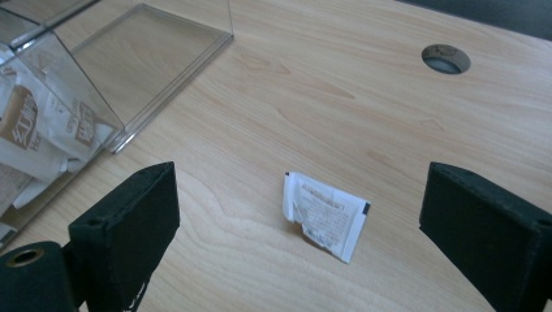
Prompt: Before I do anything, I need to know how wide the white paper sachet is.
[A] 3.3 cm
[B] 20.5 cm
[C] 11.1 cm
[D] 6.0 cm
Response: D

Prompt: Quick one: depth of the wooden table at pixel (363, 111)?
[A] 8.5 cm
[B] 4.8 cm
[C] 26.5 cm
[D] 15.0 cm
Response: C

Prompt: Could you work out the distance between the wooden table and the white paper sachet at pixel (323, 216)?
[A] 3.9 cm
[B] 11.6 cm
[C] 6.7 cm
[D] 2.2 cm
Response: B

